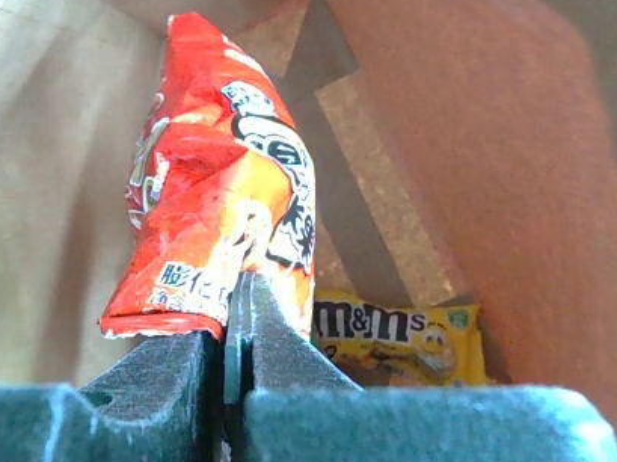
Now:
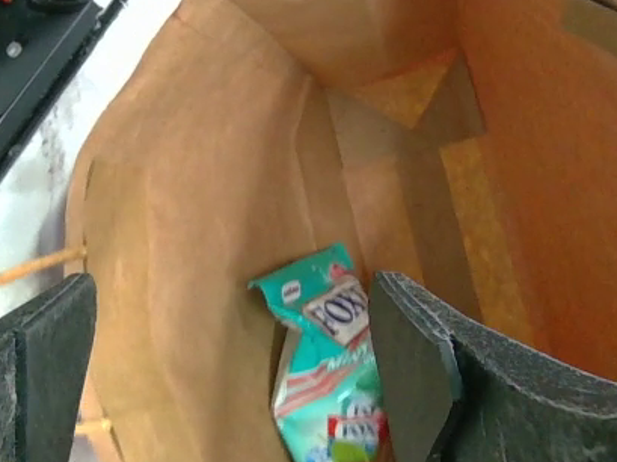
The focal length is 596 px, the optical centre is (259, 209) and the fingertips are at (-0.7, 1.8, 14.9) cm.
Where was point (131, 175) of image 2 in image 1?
out of view
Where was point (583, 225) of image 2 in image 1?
[465, 143]
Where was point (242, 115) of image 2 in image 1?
[94, 99]
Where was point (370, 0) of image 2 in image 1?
out of view
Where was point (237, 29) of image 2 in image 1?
[66, 3]
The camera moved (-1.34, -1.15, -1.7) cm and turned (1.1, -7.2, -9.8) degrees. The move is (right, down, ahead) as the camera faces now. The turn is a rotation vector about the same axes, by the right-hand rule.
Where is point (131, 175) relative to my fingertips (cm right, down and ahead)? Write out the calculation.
Match in image 1: out of view, so can't triangulate
Depth ~ 27.5 cm
Right of the camera = (x - centre x) * depth / focal length = (131 - 259) * 27.5 / 596 = -5.9 cm
Down from the camera = (y - centre y) * depth / focal length = (175 - 209) * 27.5 / 596 = -1.6 cm
From the fingertips = (right, down, depth) - fingertips = (-5.9, -1.6, 27.5) - (-0.7, 1.8, 14.9) = (-5.2, -3.4, 12.6) cm
If I closed now, would that point be between the fingertips? no
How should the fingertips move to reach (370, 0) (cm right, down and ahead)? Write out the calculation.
Match in image 1: out of view, so can't triangulate
Depth ~ 29.8 cm
Right of the camera = (x - centre x) * depth / focal length = (370 - 259) * 29.8 / 596 = 5.6 cm
Down from the camera = (y - centre y) * depth / focal length = (0 - 209) * 29.8 / 596 = -10.4 cm
From the fingertips = (right, down, depth) - fingertips = (5.6, -10.4, 29.8) - (-0.7, 1.8, 14.9) = (6.3, -12.2, 14.9) cm
If I closed now, would that point be between the fingertips? no
